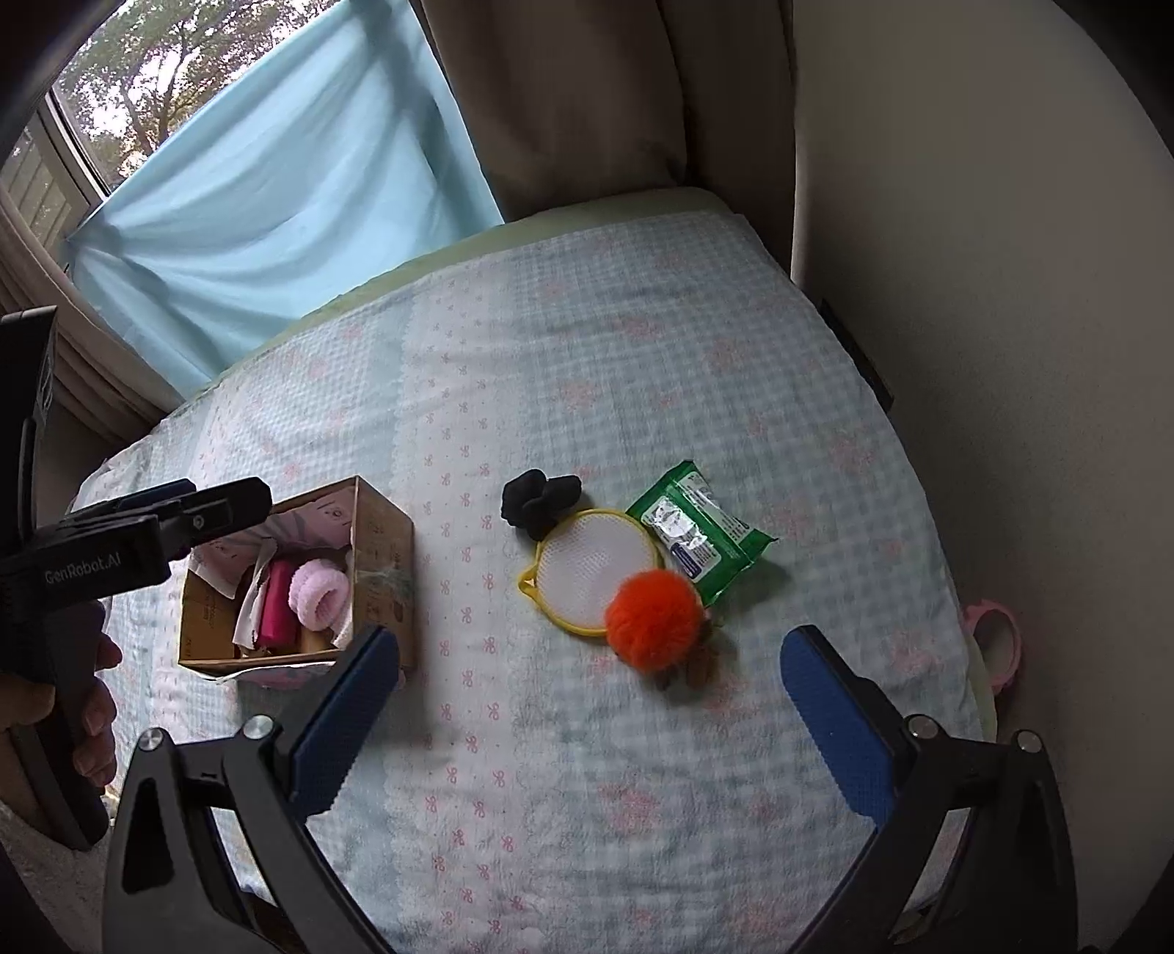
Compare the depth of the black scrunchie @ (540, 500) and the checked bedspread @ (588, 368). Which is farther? The checked bedspread.
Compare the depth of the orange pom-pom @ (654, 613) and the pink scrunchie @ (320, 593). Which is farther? The pink scrunchie.
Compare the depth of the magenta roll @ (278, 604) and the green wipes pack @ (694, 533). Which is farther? The magenta roll.
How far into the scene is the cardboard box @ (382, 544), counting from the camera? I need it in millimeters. 394 mm from the camera.
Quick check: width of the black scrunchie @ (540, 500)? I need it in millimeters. It's about 62 mm across.
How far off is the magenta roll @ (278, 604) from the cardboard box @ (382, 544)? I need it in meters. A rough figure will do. Roughly 0.18 m in a straight line.
